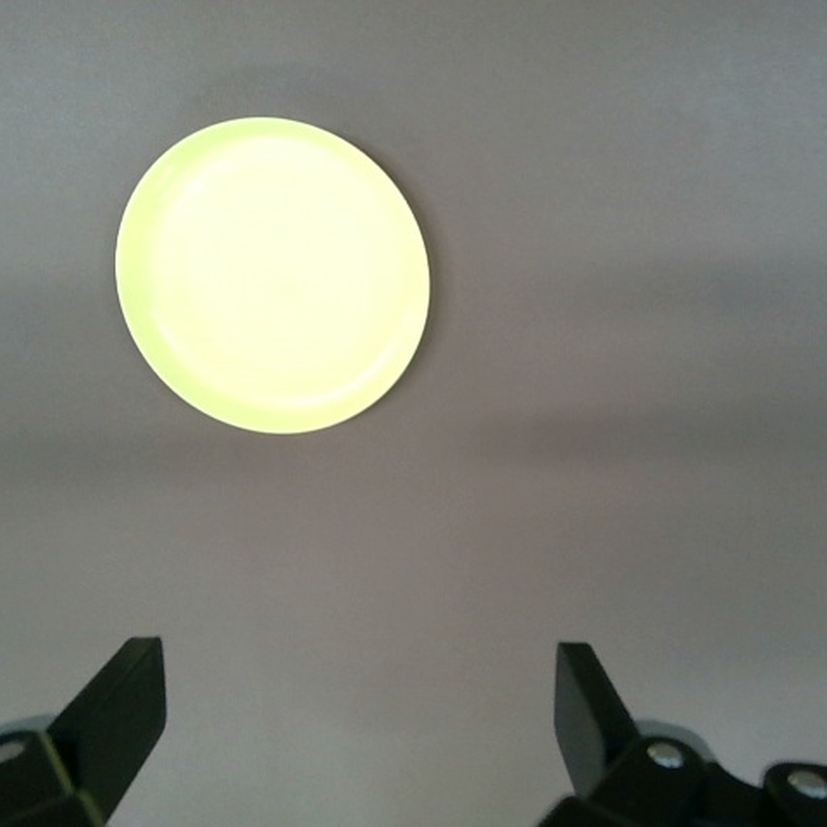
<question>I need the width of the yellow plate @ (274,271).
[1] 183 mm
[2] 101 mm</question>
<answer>1</answer>
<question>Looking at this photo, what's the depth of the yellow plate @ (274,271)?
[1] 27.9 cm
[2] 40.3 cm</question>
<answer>2</answer>
